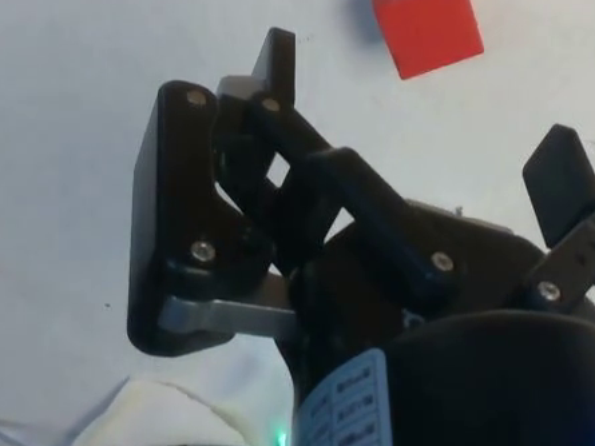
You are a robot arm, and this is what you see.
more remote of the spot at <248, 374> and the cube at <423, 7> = the spot at <248, 374>
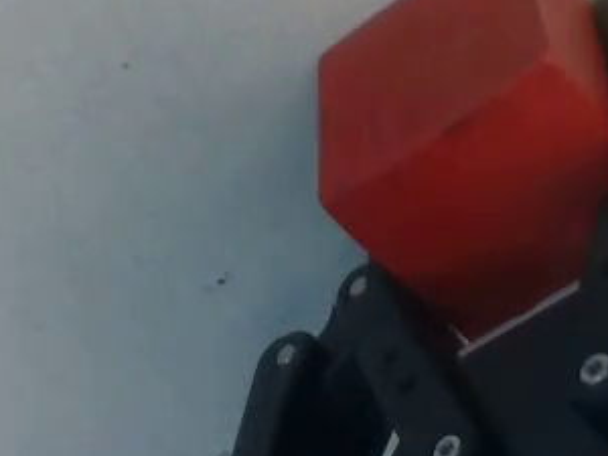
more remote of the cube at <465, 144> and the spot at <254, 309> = the spot at <254, 309>
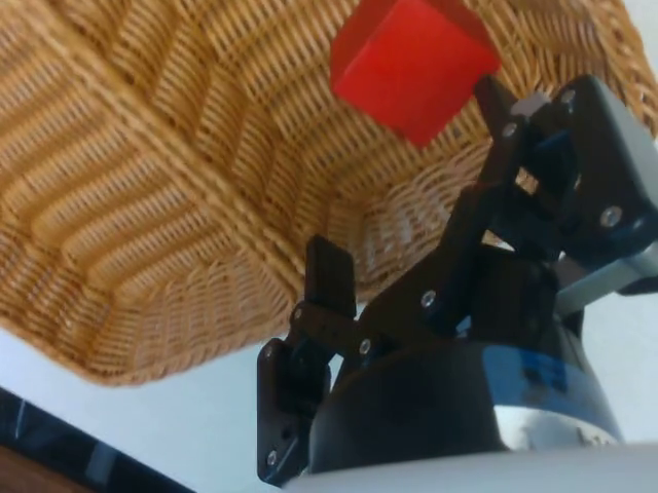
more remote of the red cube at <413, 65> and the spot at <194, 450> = the spot at <194, 450>
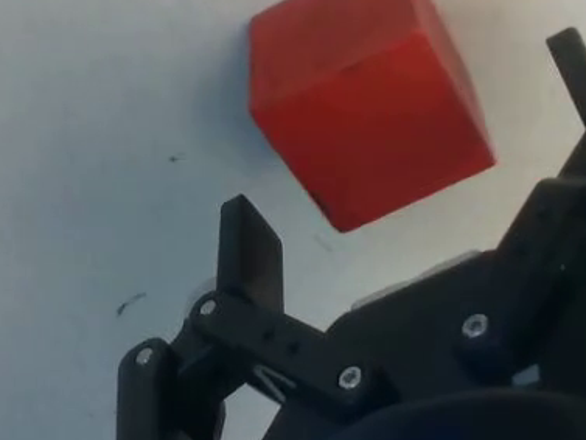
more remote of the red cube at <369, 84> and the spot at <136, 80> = the spot at <136, 80>
